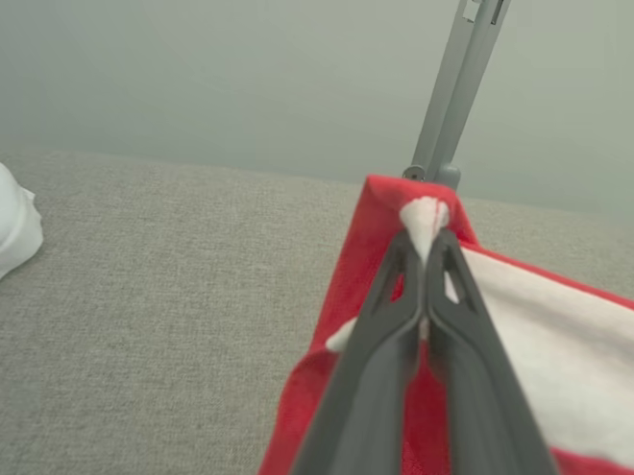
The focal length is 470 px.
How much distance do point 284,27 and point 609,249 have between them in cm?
46.0

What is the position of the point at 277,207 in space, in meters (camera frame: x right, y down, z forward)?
(-0.027, -0.021, 0.341)

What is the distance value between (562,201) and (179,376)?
766 millimetres

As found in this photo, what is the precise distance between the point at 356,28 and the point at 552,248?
394mm

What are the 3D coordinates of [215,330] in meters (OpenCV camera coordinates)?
(-0.047, 0.045, 0.242)

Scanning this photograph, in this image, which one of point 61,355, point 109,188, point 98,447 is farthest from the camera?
point 109,188

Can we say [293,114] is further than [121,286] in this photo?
Yes

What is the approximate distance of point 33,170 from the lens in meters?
0.342

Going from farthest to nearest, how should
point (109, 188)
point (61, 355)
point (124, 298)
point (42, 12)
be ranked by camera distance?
point (42, 12) → point (109, 188) → point (124, 298) → point (61, 355)

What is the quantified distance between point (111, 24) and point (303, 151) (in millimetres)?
276

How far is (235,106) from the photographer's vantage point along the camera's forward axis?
0.656 m

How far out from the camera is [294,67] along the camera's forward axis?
0.627m

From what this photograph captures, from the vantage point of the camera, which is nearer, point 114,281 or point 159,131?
point 114,281

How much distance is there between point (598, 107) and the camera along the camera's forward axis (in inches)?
26.71

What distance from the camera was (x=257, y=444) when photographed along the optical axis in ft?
0.652

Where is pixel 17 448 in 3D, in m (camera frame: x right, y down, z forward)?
(-0.106, 0.076, 0.189)

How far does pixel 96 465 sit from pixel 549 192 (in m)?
0.785

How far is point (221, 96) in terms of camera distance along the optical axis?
0.647m

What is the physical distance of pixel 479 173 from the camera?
74.9cm

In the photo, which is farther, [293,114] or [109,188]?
[293,114]

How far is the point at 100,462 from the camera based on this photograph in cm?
18.8

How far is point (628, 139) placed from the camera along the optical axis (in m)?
0.715

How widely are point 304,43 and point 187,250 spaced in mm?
416
